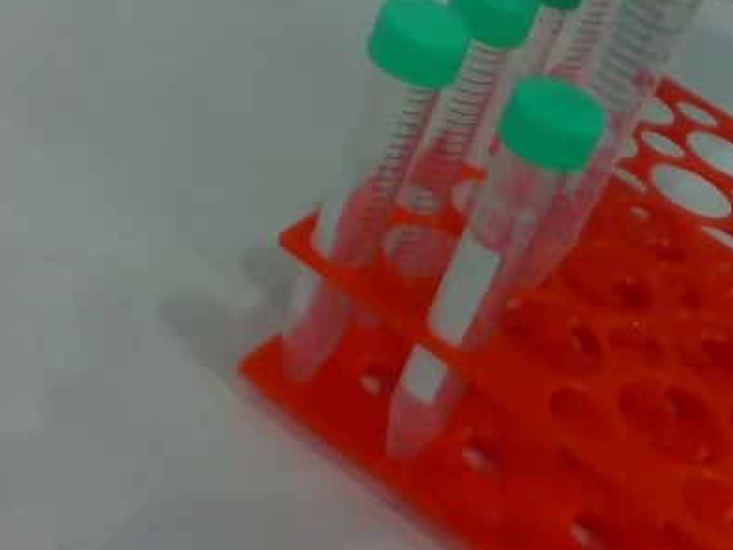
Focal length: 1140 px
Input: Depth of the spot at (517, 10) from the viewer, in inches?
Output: 10.4 in
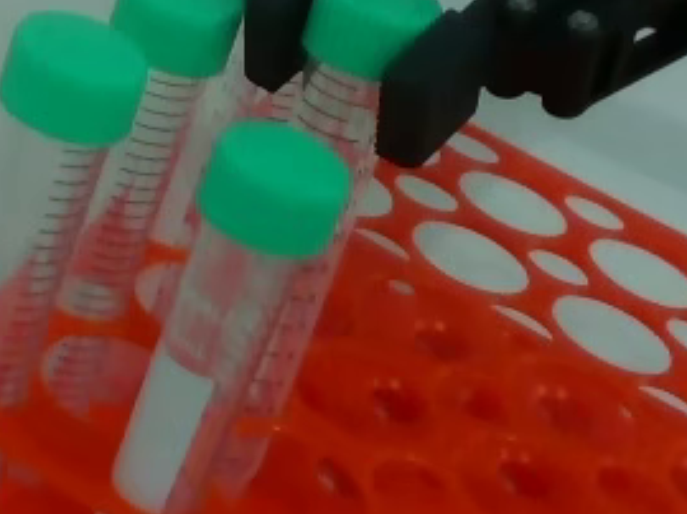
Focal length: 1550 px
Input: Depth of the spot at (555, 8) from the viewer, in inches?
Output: 9.9 in
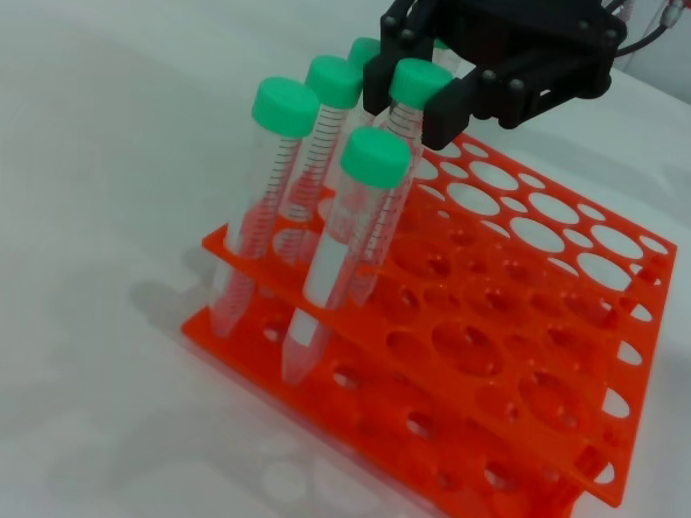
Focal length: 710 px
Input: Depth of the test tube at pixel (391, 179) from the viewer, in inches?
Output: 8.5 in
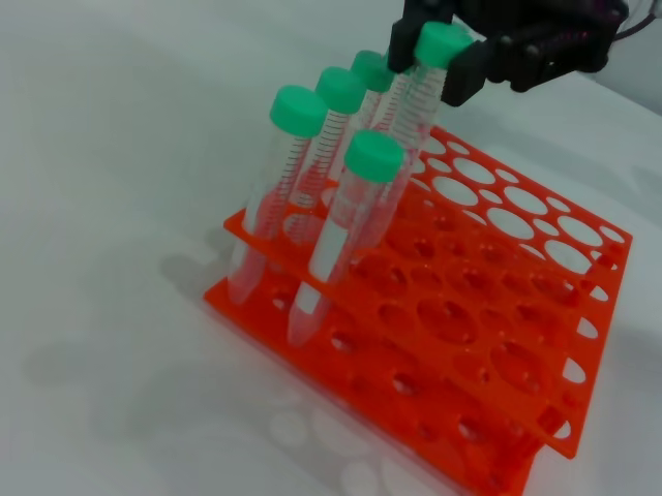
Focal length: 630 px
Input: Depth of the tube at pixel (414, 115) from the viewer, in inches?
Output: 11.0 in
